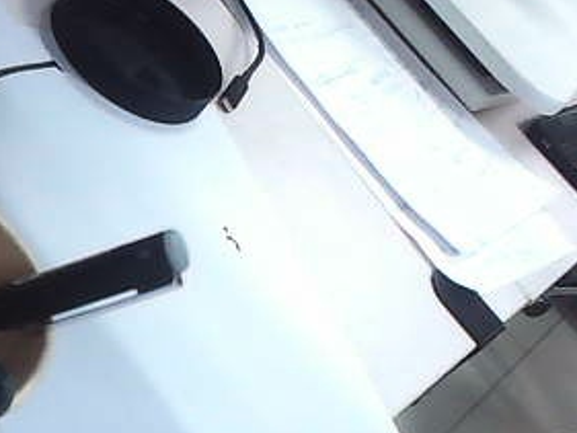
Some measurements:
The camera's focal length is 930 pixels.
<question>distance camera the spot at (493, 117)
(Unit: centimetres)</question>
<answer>82.7 cm from the camera.</answer>
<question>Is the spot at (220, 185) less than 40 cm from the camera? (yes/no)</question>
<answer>No.</answer>
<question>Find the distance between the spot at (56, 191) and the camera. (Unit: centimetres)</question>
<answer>It's about 40.1 cm away.</answer>
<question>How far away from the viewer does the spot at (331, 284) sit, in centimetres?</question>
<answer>49.8 cm from the camera.</answer>
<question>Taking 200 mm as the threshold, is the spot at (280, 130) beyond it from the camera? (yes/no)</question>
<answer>Yes.</answer>
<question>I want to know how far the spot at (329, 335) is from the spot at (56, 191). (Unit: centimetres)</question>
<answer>Just about 15.5 cm.</answer>
